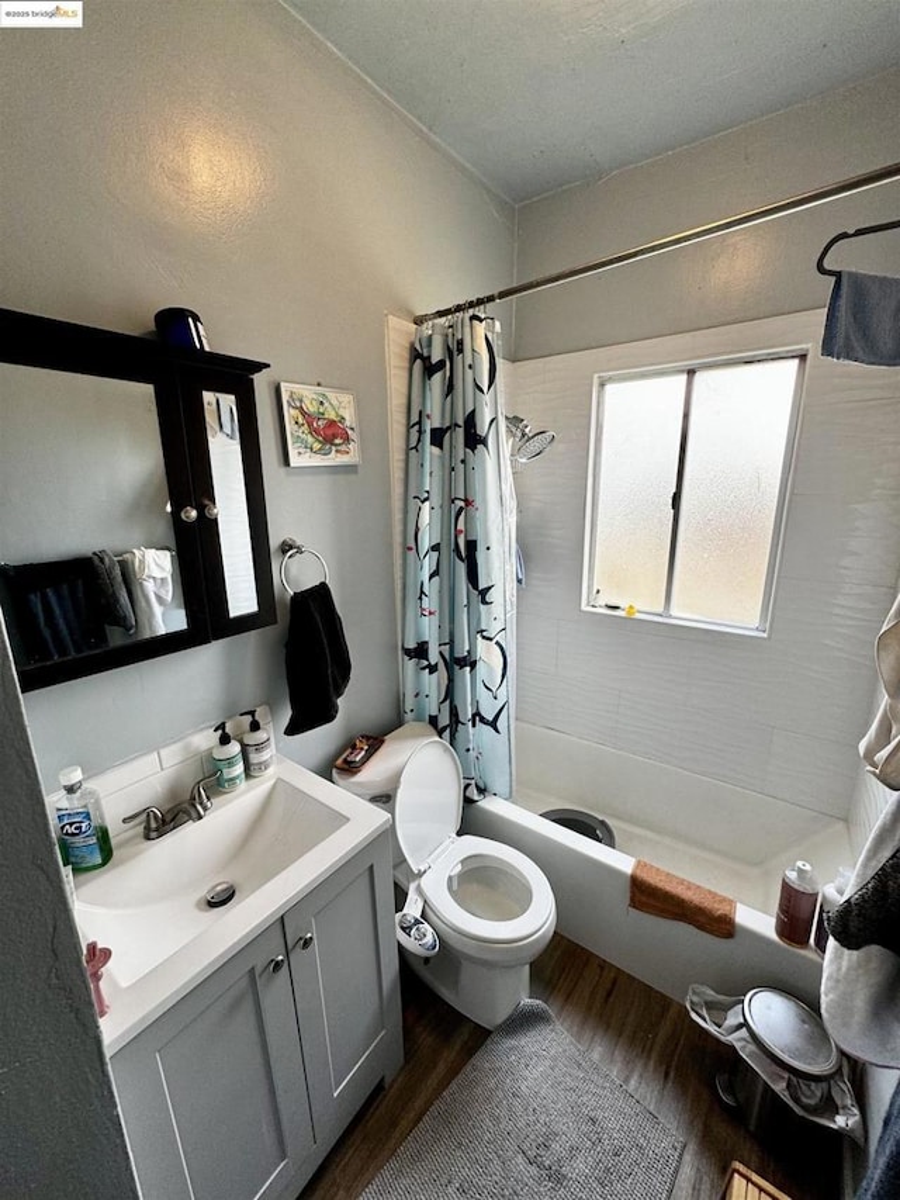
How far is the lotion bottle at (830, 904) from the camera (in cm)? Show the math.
Edges: (845, 869), (816, 950)
True size ≈ 22.8 cm
Apparent size = √((845 − 816)² + (950 − 869)²) = 86 px
Focal length ≈ 480 px
Distance = focal length × true size ÷ apparent size = 480 × 22.8 ÷ 86 = 127.3 cm
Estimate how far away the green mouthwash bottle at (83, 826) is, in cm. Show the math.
Edges: (64, 769), (93, 871)
True size ≈ 22.3 cm
Apparent size = √((93 − 64)² + (871 − 769)²) = 106 px
Distance = focal length × true size ÷ apparent size = 480 × 22.3 ÷ 106 = 101.0 cm
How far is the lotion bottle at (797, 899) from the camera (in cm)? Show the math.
Edges: (803, 860), (791, 946)
True size ≈ 23.9 cm
Apparent size = √((803 − 791)² + (946 − 860)²) = 87 px
Distance = focal length × true size ÷ apparent size = 480 × 23.9 ÷ 87 = 131.9 cm
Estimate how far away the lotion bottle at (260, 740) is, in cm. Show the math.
Edges: (252, 710), (262, 776)
True size ≈ 18.1 cm
Apparent size = √((262 − 252)² + (776 − 710)²) = 67 px
Distance = focal length × true size ÷ apparent size = 480 × 18.1 ÷ 67 = 129.7 cm
